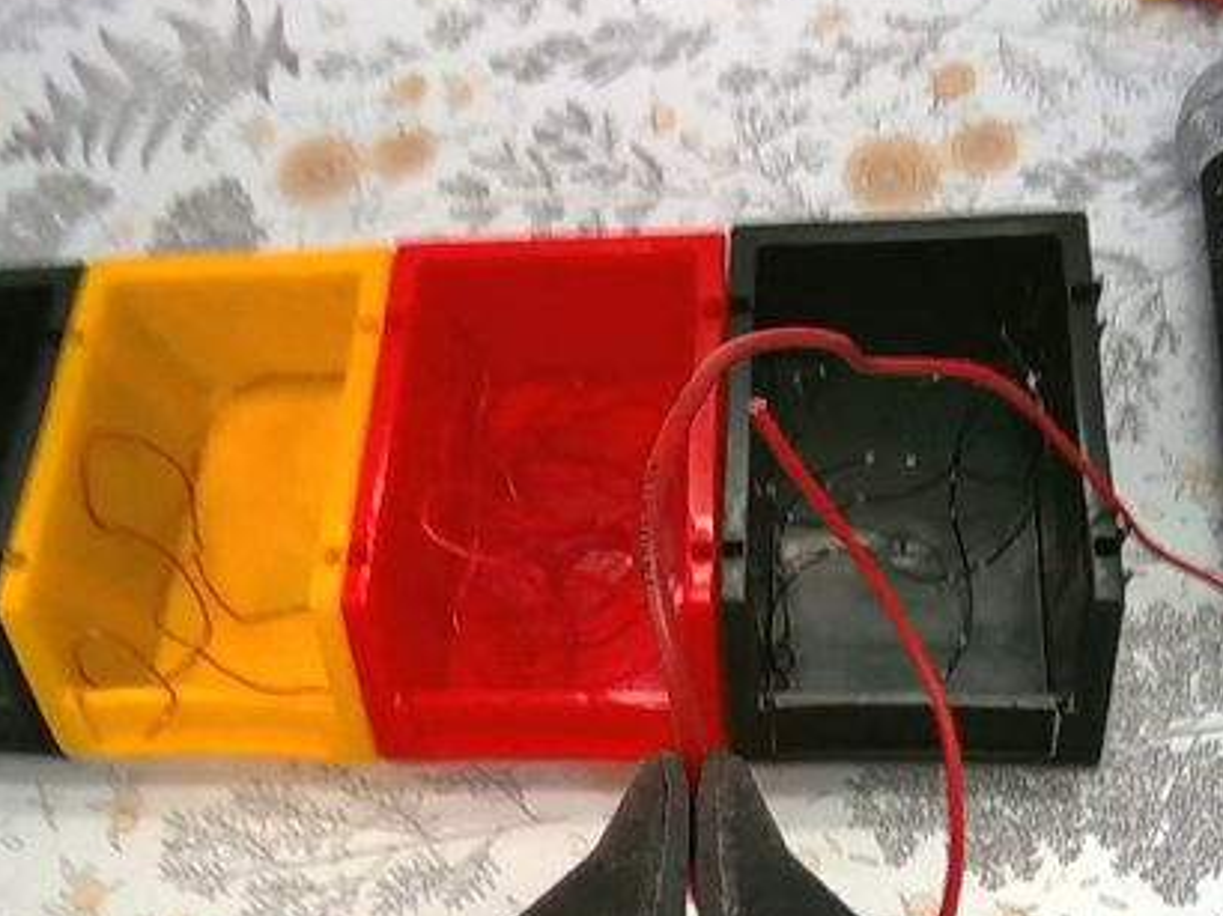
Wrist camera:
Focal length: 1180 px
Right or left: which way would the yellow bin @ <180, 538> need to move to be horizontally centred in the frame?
right

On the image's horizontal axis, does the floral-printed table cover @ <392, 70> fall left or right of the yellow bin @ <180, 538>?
right

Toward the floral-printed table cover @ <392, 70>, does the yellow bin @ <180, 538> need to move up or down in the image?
up

